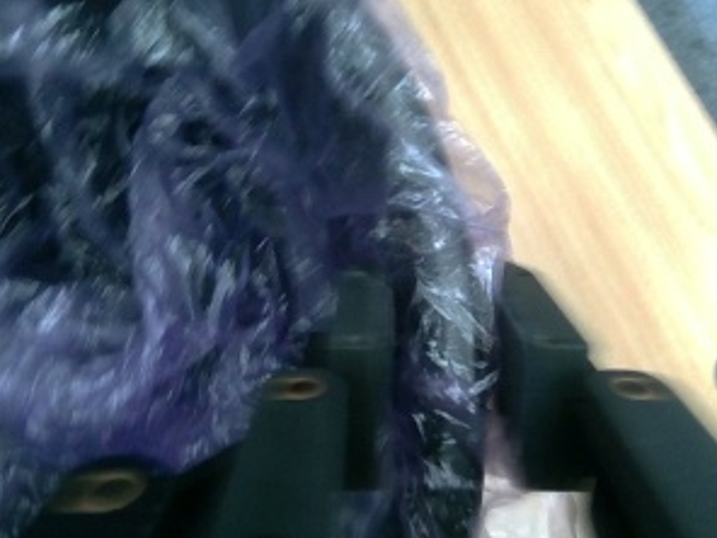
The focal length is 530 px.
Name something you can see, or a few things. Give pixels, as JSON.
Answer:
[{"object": "purple bag liner", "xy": [117, 202]}]

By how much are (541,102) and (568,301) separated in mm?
154

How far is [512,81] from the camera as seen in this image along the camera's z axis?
1.308 feet

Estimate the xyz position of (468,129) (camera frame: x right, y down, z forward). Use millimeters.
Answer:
(82, -103, 388)

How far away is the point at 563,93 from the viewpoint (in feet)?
1.304

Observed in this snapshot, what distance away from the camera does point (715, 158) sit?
1.276 ft

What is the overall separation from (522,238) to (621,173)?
0.314 ft

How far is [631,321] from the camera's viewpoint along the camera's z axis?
35.7 centimetres

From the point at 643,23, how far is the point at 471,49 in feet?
0.484

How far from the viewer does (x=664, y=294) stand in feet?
1.189

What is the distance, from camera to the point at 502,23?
16.17 inches

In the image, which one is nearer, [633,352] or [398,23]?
[633,352]

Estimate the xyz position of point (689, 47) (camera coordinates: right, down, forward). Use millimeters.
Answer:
(749, -503, 1149)

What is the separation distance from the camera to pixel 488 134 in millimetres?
387

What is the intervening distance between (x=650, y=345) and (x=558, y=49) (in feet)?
0.775

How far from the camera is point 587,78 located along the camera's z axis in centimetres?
40.1

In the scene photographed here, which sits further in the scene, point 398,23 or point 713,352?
point 398,23
